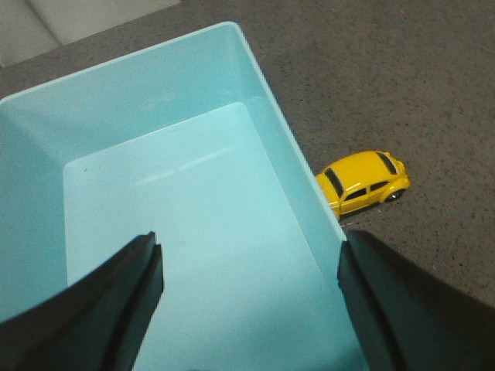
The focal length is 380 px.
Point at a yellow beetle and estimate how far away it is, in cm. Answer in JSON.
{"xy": [368, 178], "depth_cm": 31.9}
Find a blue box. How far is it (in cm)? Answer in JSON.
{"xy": [165, 139], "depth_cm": 42.2}
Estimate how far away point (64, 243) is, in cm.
36.0
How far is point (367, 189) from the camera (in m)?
0.319
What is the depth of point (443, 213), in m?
0.330
